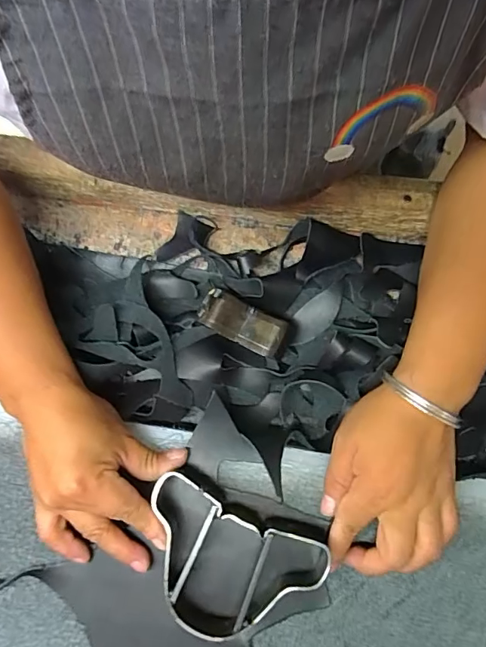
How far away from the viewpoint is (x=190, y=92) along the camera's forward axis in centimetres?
21.3

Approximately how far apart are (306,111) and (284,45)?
0.035 m

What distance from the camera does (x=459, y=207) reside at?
31.9 centimetres

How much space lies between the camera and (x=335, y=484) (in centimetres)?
34.6

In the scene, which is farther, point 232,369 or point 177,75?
point 232,369

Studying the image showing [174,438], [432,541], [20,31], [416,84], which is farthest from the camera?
[174,438]

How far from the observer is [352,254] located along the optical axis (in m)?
0.400

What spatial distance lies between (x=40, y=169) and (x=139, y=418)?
9.35 inches

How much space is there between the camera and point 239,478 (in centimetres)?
36.5

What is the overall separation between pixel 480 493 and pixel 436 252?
18.9cm

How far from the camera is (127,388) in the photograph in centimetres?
39.1

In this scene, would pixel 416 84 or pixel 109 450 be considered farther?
pixel 109 450

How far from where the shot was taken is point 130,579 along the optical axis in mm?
357

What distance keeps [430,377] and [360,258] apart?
0.127 meters

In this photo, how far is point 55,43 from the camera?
20.1cm

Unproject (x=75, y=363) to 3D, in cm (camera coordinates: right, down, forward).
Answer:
(-13.0, 3.1, 35.5)

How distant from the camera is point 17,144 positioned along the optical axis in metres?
0.409

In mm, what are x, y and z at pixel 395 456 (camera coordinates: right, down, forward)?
(104, 91, 314)

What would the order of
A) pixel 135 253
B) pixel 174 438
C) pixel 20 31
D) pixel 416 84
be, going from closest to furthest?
1. pixel 20 31
2. pixel 416 84
3. pixel 174 438
4. pixel 135 253

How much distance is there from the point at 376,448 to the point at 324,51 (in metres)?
0.244

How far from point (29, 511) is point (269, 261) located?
28.7cm

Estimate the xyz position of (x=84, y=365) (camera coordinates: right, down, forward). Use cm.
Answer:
(-12.4, 3.3, 35.9)

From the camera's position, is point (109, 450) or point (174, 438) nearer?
point (109, 450)
